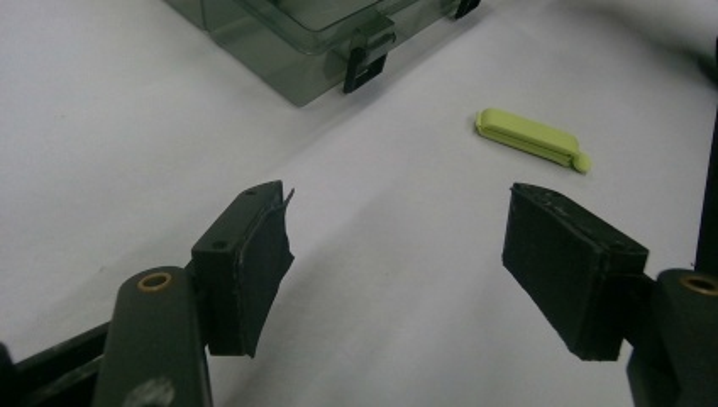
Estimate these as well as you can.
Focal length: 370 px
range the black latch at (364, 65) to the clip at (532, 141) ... 3.7 in
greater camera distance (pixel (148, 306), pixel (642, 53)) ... pixel (642, 53)
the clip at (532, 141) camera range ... 7.4 in
